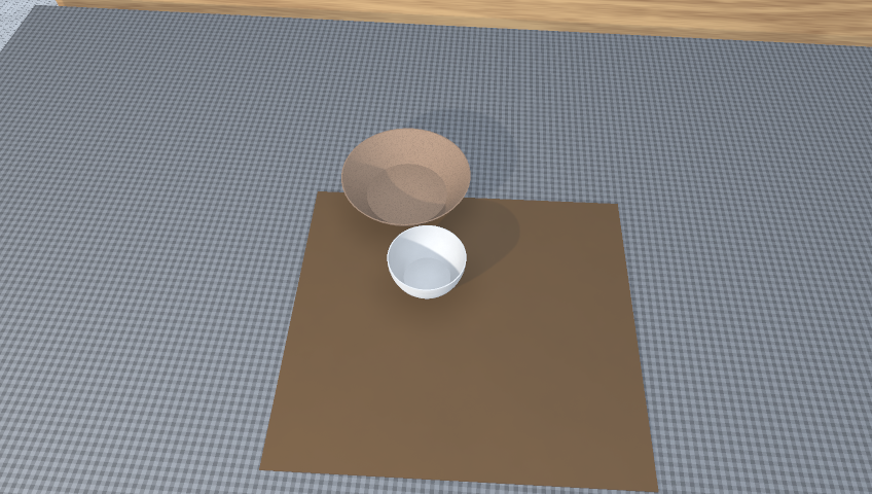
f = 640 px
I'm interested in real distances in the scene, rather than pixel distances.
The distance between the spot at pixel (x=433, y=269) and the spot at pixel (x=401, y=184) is 13 cm.
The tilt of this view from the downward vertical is 35 deg.
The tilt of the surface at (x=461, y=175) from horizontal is 55 deg.
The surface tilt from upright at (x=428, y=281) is 90 deg.
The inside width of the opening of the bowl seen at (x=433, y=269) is 8 cm.
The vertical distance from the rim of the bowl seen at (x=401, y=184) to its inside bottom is 3 cm.
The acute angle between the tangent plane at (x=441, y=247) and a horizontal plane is 64 deg.
